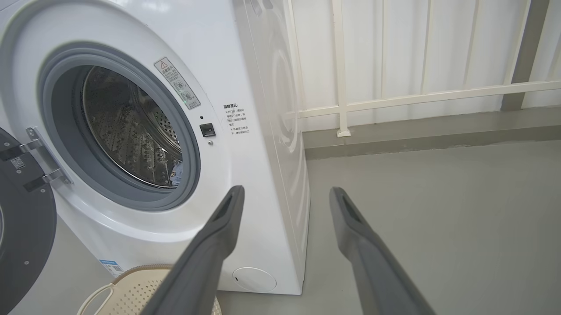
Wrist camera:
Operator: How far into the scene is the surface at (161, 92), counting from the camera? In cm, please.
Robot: 33.2 cm.
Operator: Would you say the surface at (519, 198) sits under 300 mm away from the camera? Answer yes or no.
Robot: No.
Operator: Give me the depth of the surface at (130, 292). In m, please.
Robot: 0.531 m.
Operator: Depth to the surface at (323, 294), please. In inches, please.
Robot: 20.7 in.
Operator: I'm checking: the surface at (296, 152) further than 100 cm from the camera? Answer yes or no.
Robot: No.
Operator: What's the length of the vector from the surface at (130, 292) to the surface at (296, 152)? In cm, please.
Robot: 56.3 cm.
